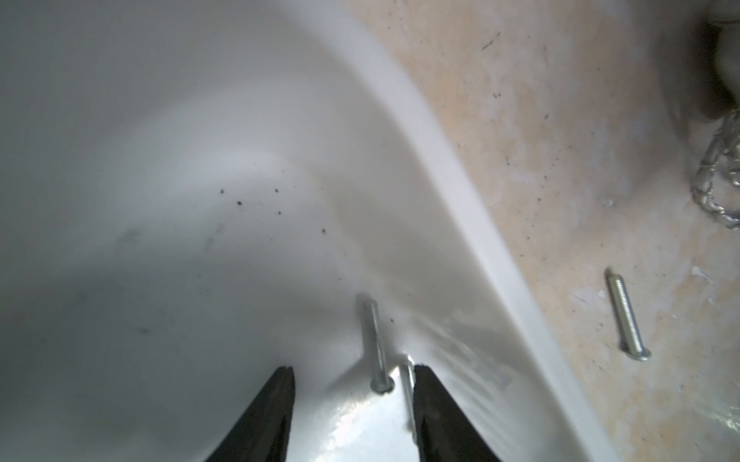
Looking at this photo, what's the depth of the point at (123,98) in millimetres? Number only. 84
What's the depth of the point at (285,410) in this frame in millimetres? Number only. 82
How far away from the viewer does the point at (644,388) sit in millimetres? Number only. 137
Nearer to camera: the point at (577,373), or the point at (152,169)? point at (152,169)
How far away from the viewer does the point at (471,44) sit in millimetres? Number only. 110
